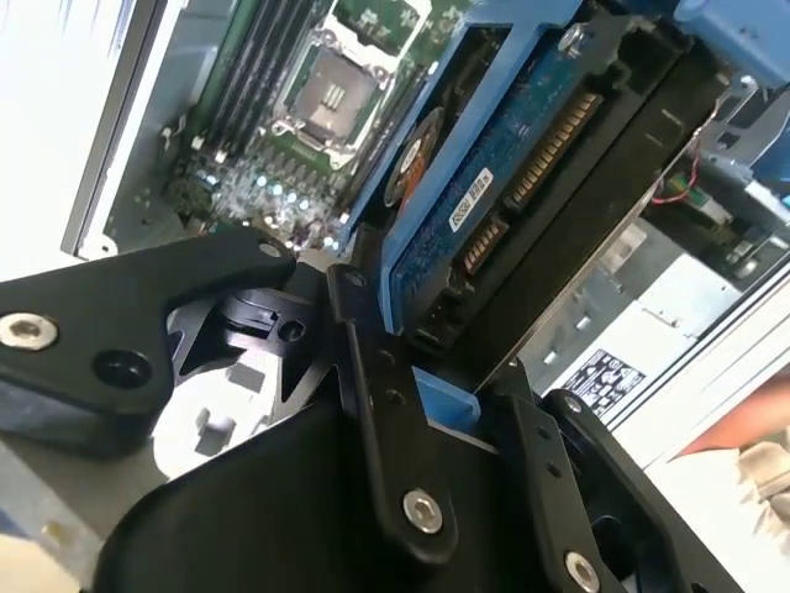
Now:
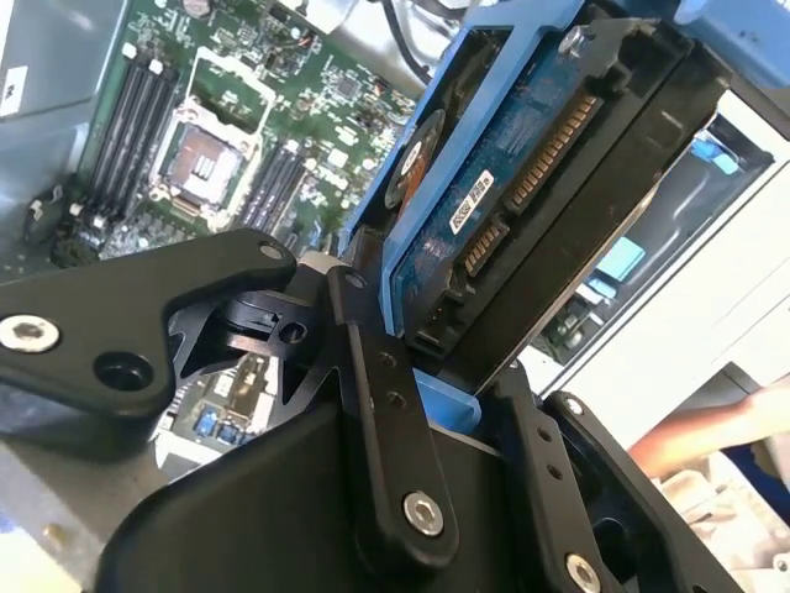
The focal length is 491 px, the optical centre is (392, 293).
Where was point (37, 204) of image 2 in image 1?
[167, 132]
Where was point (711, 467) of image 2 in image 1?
[788, 439]
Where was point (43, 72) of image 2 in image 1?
out of view
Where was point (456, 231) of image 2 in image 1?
moved
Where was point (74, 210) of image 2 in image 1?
[196, 144]
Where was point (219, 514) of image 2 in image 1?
on the gripper
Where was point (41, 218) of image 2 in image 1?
[168, 149]
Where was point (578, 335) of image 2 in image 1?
[751, 263]
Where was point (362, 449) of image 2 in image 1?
on the gripper
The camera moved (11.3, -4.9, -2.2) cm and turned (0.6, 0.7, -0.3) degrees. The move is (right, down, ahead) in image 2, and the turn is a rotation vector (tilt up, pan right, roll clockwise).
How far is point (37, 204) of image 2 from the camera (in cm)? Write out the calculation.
Same point in image 1: (167, 132)
Lens distortion: small
Without the rotation = (167, 132) rotated by (-0.6, -0.7, 0.3) degrees = (161, 136)
Parallax in x = 161 - 37 = 124 px
Pixels from centre = 161 - 392 = -231 px
Depth = (focal length * move right - pixels from centre * move ahead) / parallax = (491 * 11.3 - (-231) * (-2.2)) / 124 = (5548.3 - 508.2) / 124 = 5040.1 / 124 = 40.6 cm
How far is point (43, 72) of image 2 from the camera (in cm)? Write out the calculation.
Same point in image 1: out of view, so can't triangulate
Depth ≈ 30.9 cm
